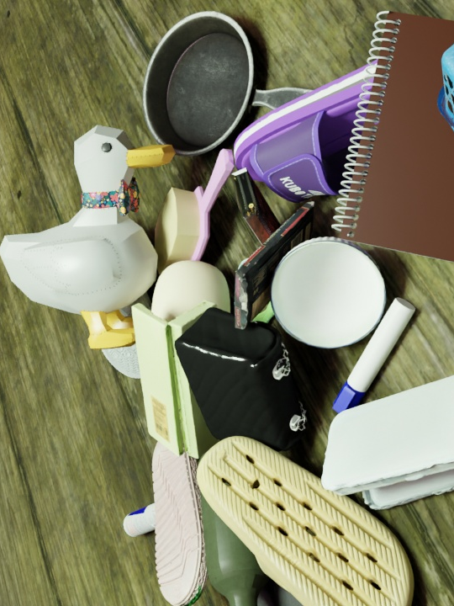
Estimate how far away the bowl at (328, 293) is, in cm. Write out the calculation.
Endpoints: (271, 293), (386, 293)
True size ≈ 12.0 cm
Apparent size = 386 - 271 = 115 px
Focal length ≈ 770 px
Distance = focal length × true size / apparent size = 770 × 12.0 / 115 = 80.3 cm
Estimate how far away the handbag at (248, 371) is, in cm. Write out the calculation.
Endpoints: (216, 308), (271, 448)
True size ≈ 16.5 cm
Apparent size = √((271 - 216)² + (448 - 308)²) = 150 px
Distance = focal length × true size / apparent size = 770 × 16.5 / 150 = 84.7 cm
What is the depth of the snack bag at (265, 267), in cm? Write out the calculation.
Endpoints: (311, 201), (235, 327)
True size ≈ 15.5 cm
Apparent size = √((311 - 235)² + (327 - 201)²) = 147 px
Distance = focal length × true size / apparent size = 770 × 15.5 / 147 = 81.2 cm
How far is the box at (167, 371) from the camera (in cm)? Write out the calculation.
Endpoints: (196, 306), (196, 459)
True size ≈ 18.0 cm
Apparent size = 459 - 306 = 153 px
Distance = focal length × true size / apparent size = 770 × 18.0 / 153 = 90.6 cm
